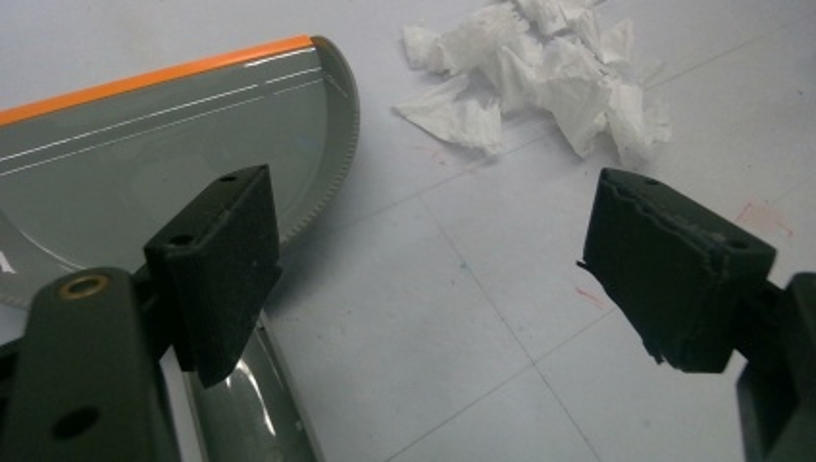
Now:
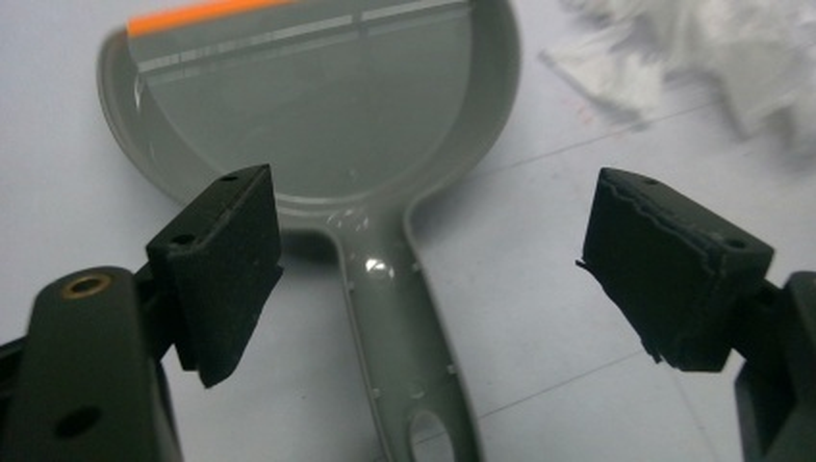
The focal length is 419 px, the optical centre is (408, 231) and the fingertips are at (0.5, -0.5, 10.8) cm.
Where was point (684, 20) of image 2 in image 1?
[506, 67]
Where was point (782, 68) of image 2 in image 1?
[587, 96]
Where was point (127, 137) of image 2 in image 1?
out of view
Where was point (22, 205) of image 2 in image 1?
out of view
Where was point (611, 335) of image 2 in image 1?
[488, 363]
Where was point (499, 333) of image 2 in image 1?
[376, 382]
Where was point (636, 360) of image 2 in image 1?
[514, 384]
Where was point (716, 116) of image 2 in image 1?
[555, 144]
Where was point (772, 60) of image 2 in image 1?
[579, 91]
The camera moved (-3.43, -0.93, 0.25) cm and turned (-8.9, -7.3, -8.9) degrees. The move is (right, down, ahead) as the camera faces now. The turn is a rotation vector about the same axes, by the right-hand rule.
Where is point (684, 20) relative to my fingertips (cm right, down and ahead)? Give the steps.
In image 1: (506, 67)
Lens distortion: small
Without the rotation = (506, 67) rotated by (8.9, 7.3, 8.9) degrees = (608, 1)
Parallax in x = 608 - 684 = -76 px
Pixels from centre = 608 - 408 = 200 px
Depth = (focal length * move right - pixels from centre * move ahead) / parallax = (419 * (-3.43) - 200 * 0.25) / (-76) = (-1437.17 - 50) / (-76) = -1487.17 / (-76) = 19.6 cm
Right of the camera: about 13.1 cm
Down from the camera: about -10.0 cm
From the fingertips = (right, down, depth) - fingertips = (13.1, -10.0, 19.6) - (0.5, -0.5, 10.8) = (12.6, -9.5, 8.8) cm
Is that point where the fingertips would close? no
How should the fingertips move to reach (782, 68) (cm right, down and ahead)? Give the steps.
In image 1: (587, 96)
Lens distortion: small
Without the rotation = (587, 96) rotated by (8.9, 7.3, 8.9) degrees = (696, 46)
Parallax in x = 696 - 782 = -86 px
Pixels from centre = 696 - 408 = 288 px
Depth = (focal length * move right - pixels from centre * move ahead) / parallax = (419 * (-3.43) - 288 * 0.25) / (-86) = (-1437.17 - 72) / (-86) = -1509.17 / (-86) = 17.5 cm
Right of the camera: about 15.8 cm
Down from the camera: about -6.9 cm
From the fingertips = (right, down, depth) - fingertips = (15.8, -6.9, 17.5) - (0.5, -0.5, 10.8) = (15.3, -6.4, 6.7) cm
Is that point where the fingertips would close? no
